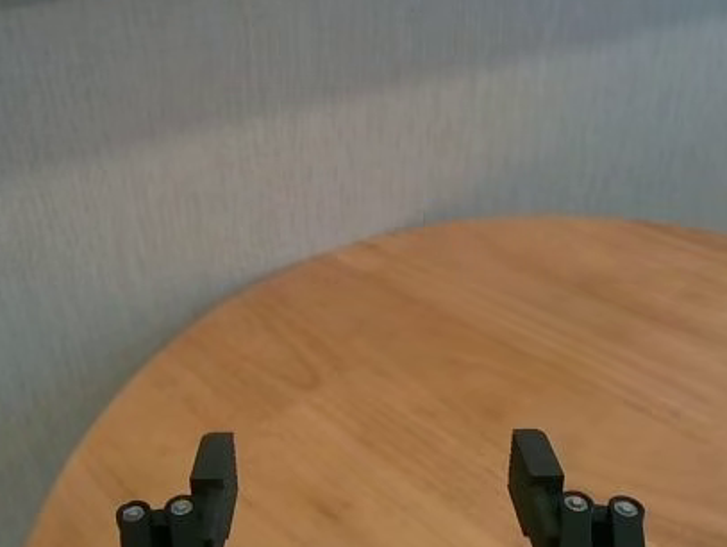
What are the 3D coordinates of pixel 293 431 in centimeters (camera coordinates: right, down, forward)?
(-3.9, 8.7, 38.7)

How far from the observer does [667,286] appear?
0.494 metres

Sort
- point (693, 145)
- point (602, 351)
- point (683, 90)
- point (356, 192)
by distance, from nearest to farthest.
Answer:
point (602, 351) < point (356, 192) < point (683, 90) < point (693, 145)

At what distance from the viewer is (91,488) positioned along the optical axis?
1.162 feet

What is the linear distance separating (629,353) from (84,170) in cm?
34.9

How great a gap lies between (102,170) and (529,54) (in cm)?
34.4

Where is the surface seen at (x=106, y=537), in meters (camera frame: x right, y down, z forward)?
(-0.123, 0.126, 0.330)

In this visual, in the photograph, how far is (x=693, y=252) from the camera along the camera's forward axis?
528mm

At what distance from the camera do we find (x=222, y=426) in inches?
15.36

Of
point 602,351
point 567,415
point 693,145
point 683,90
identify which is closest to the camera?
point 567,415

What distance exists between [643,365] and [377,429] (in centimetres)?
16.7

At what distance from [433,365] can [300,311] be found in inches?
4.04

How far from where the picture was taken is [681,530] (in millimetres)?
331

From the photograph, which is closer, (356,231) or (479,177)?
(356,231)

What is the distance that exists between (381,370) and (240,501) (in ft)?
0.398

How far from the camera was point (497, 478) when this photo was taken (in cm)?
35.8

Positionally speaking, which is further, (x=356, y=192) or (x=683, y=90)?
(x=683, y=90)

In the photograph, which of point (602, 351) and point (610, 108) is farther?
point (610, 108)

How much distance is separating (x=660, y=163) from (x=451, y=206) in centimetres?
27.3

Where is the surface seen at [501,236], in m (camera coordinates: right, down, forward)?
(0.108, -0.029, 0.557)

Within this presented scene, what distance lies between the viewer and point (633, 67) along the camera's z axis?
63.7 centimetres

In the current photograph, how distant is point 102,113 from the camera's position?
402 millimetres

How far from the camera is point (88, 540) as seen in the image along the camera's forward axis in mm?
328
